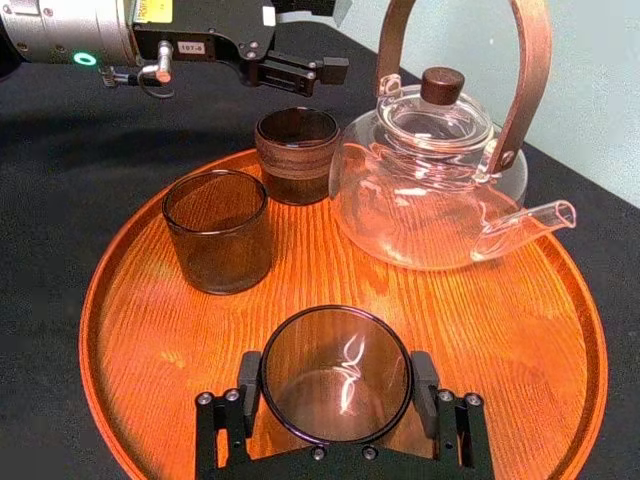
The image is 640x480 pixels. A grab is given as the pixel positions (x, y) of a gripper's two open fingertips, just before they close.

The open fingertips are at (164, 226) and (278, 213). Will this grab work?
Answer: Yes

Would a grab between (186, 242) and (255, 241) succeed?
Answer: No

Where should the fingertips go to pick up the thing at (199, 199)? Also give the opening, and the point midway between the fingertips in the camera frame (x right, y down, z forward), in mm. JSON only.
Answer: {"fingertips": [[155, 245], [285, 220]], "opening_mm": 88, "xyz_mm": [-68, -10, 270]}

